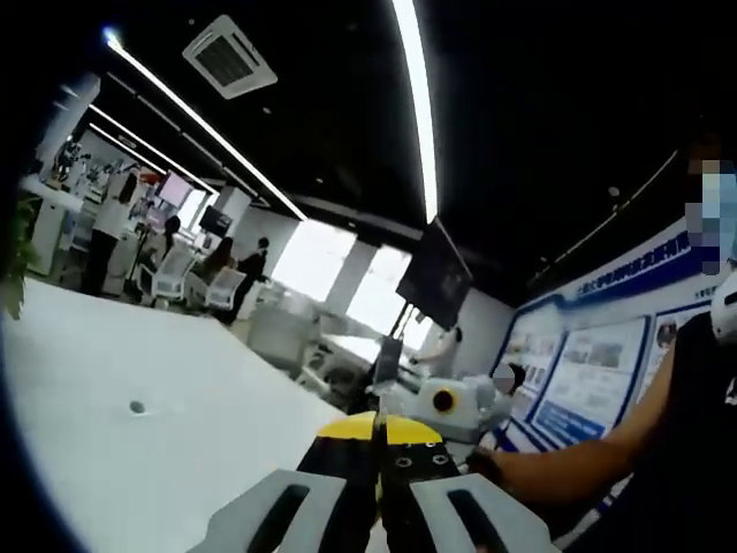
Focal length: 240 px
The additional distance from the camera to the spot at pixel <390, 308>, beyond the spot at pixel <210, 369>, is four hundred twenty-one centimetres.
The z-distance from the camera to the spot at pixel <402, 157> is two hundred fifty-three centimetres.
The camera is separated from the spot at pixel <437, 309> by one hundred fifteen centimetres.
